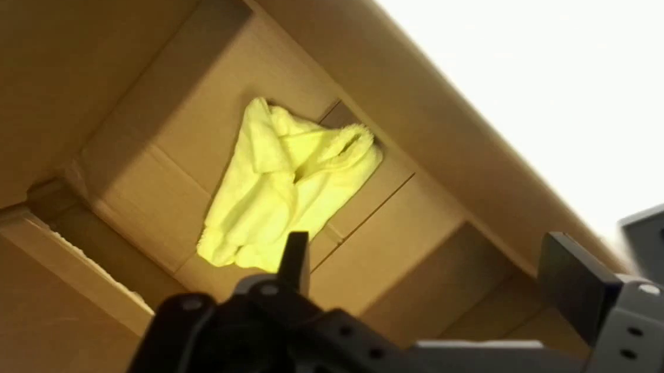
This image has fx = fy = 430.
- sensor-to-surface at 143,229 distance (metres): 0.500
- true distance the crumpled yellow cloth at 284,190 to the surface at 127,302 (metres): 0.193
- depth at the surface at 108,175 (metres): 0.481
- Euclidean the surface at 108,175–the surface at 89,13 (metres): 0.234
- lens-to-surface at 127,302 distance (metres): 0.435
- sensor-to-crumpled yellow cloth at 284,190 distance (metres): 0.417
